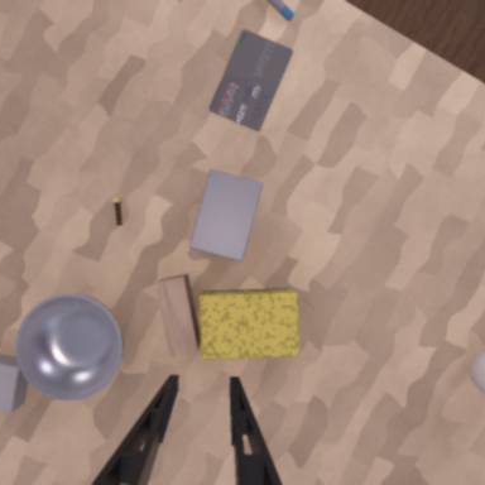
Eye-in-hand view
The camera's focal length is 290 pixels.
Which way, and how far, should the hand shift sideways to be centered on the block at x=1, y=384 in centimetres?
Left: 18.8 centimeters.
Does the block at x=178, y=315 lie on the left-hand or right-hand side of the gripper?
Left.
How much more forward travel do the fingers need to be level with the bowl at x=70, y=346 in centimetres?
Approximately 14.1 centimeters.
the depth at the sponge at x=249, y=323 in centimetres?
Approximately 24.9 centimeters.
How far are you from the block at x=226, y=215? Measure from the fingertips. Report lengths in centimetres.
Approximately 13.1 centimeters.
